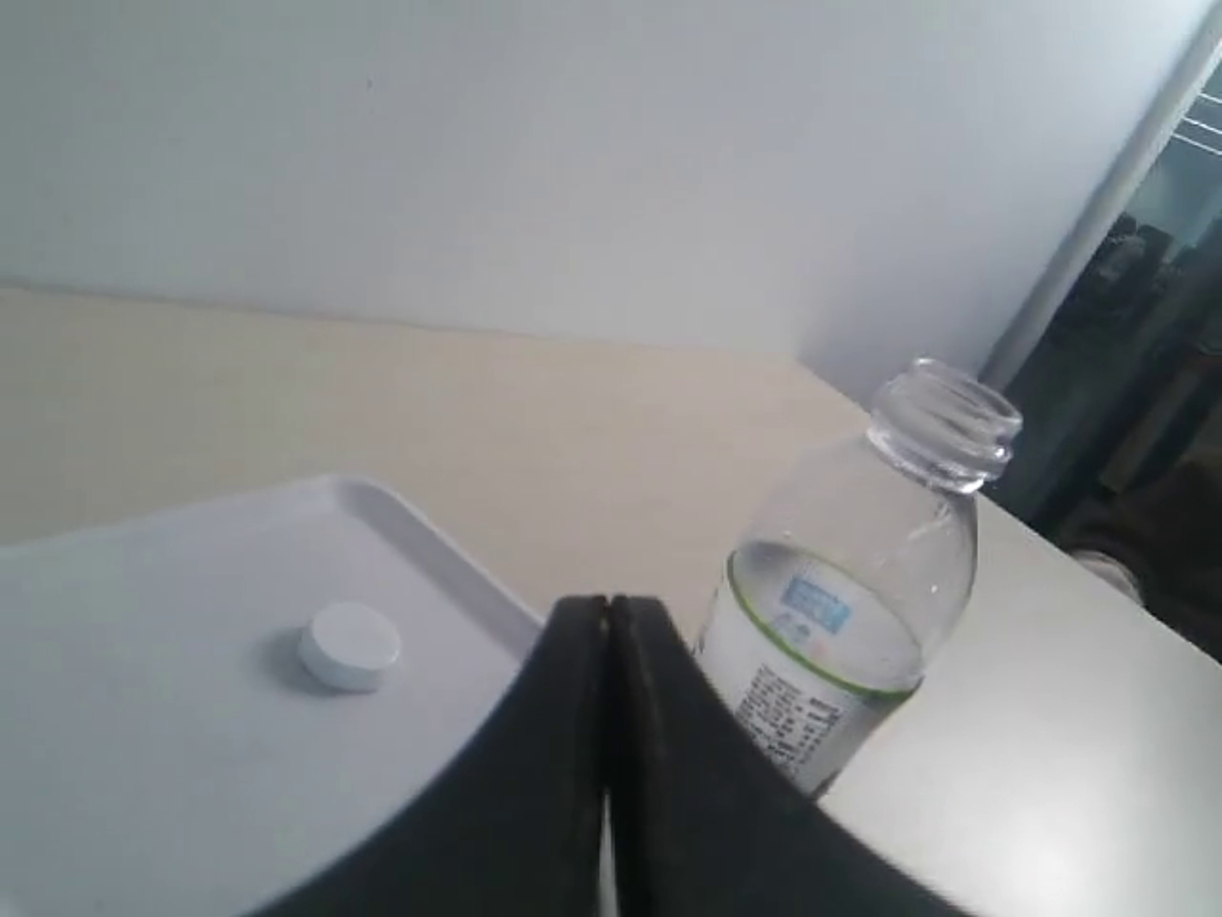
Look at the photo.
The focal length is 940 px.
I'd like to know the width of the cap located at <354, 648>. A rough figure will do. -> 4 cm
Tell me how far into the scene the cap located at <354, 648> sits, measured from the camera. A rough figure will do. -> 38 cm
